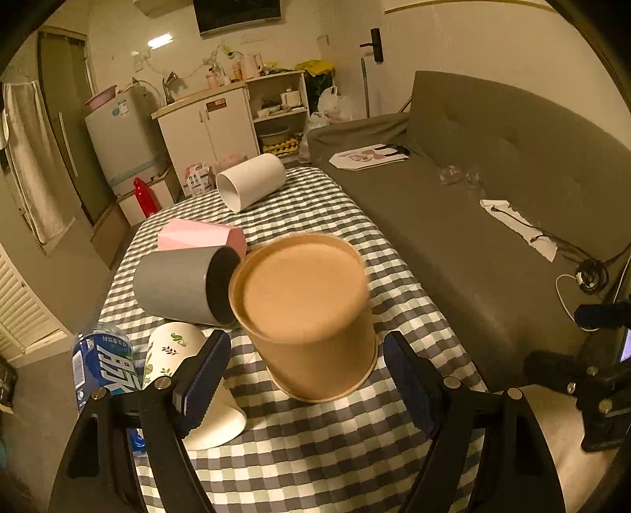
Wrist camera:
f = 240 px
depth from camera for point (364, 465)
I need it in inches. 4.6
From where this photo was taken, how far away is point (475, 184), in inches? 27.7
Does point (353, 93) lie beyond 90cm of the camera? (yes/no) yes
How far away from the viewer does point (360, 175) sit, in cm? 88.3
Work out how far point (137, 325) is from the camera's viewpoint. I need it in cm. 22.9
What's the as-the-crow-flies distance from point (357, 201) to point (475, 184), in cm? 47.3
